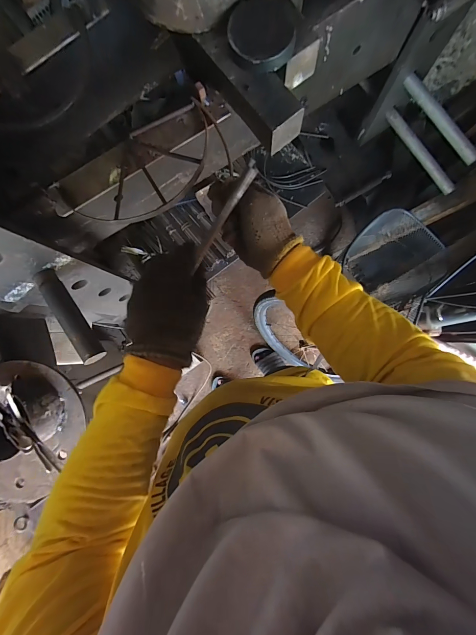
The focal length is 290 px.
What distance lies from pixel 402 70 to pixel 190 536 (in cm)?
85.4

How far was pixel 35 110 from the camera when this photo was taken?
480mm

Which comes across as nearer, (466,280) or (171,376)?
(171,376)

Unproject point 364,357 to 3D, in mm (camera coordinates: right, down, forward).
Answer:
(142, 45, 327)

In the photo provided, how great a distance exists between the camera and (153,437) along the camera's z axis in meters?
0.31

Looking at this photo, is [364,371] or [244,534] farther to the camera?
[364,371]

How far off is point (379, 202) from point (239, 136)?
0.74 meters

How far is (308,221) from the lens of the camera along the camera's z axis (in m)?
1.32

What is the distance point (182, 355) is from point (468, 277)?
4.269 ft

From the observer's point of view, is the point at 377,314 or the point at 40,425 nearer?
the point at 377,314

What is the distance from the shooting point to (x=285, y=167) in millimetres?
974

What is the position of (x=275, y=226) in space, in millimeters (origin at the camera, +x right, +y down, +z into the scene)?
(45, -109, 349)

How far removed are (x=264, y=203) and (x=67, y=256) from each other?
31.9 centimetres

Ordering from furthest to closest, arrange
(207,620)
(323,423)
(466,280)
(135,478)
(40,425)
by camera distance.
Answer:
(466,280)
(40,425)
(135,478)
(323,423)
(207,620)

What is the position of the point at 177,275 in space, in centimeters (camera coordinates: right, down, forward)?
(-6.8, -4.8, 33.0)

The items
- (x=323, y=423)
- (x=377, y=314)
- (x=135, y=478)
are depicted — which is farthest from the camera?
(x=377, y=314)

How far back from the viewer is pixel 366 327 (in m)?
0.32

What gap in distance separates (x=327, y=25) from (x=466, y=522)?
0.59 meters

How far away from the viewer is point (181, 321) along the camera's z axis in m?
0.32

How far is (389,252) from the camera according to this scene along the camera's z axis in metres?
1.06

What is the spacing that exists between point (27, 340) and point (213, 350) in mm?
789

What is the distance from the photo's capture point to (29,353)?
65.2 cm

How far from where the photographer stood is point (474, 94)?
0.80m
